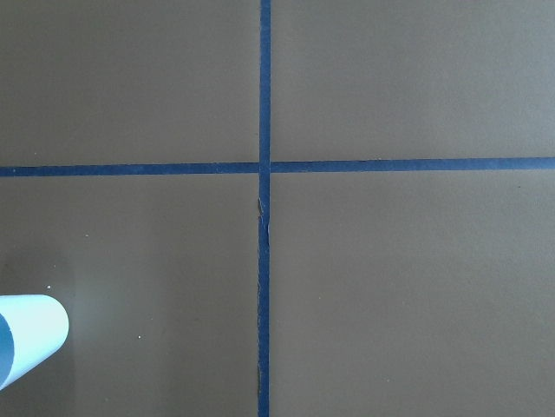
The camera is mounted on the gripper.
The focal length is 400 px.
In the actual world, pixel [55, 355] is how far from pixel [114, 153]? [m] 0.199
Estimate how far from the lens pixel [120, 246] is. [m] 0.378
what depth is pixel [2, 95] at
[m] 0.395
